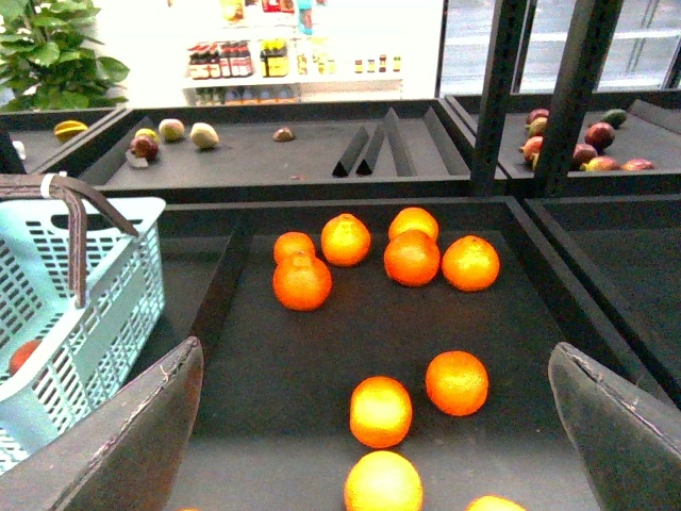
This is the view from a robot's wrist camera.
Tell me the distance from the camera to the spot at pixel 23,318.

Approx. 0.673 meters.

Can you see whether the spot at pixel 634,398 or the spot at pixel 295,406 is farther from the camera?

The spot at pixel 295,406.

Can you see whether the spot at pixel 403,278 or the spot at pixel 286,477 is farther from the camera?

The spot at pixel 403,278.

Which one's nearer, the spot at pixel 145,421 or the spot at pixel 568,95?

The spot at pixel 145,421.

